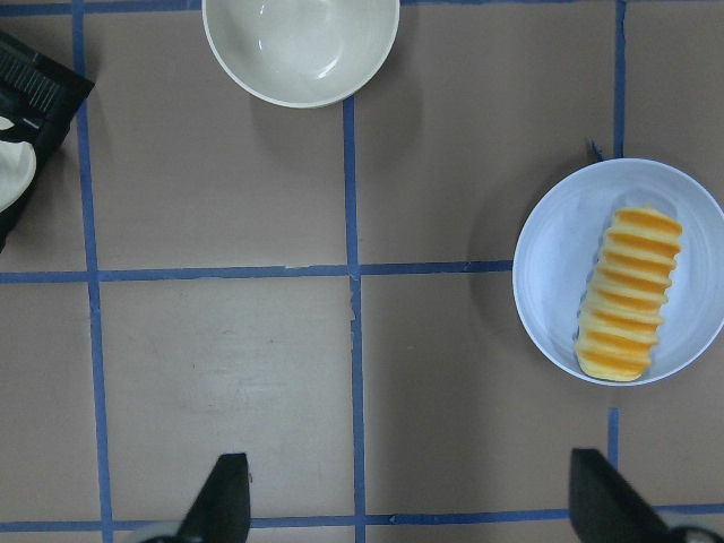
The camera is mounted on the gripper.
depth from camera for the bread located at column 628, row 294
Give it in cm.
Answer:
44.1
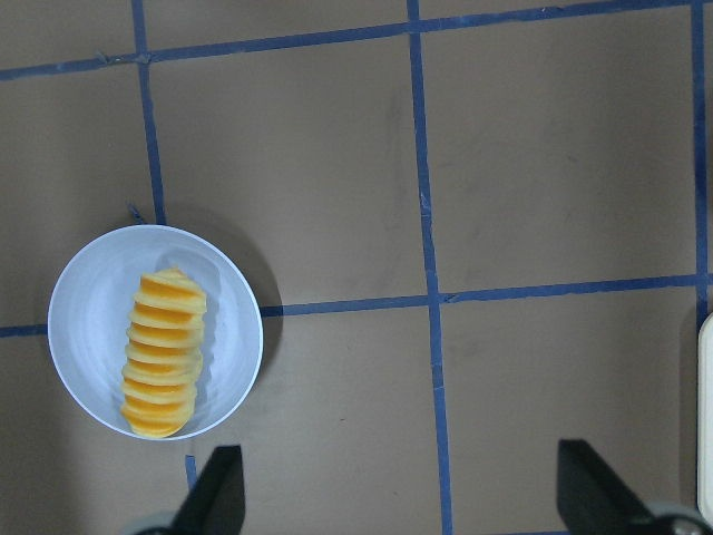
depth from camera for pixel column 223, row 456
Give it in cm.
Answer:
13.8
